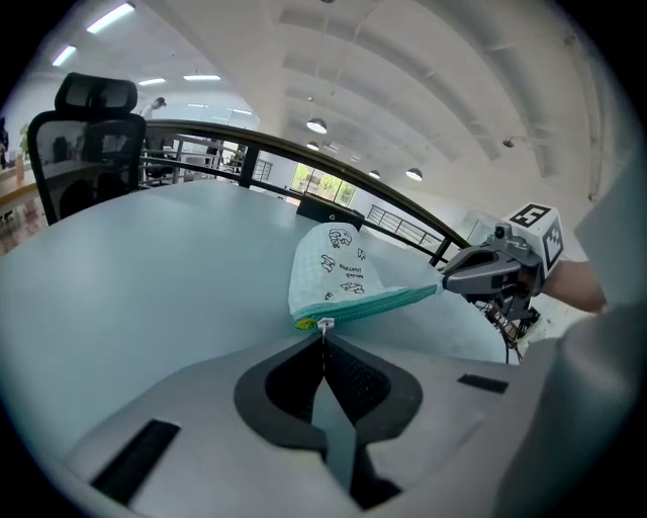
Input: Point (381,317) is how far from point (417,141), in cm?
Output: Roughly 567.9 centimetres in a straight line.
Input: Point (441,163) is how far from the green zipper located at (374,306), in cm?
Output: Roughly 635.1 centimetres in a straight line.
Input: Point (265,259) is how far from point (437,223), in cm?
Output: Roughly 111.7 centimetres in a straight line.
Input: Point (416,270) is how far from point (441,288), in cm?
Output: Roughly 41.7 centimetres in a straight line.
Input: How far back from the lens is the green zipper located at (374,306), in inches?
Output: That's 5.7 inches.
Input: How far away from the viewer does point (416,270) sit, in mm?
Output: 533 millimetres.
